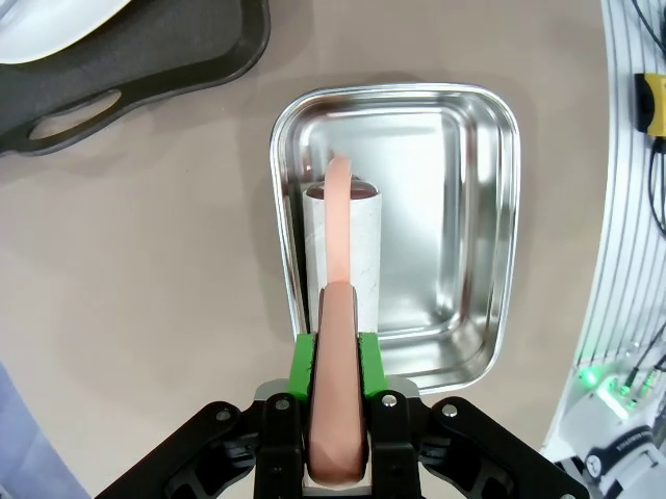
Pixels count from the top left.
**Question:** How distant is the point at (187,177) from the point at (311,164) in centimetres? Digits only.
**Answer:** 8.2

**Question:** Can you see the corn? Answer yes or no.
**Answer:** No.

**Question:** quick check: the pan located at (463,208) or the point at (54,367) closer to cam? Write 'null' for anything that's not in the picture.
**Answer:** pan located at (463,208)

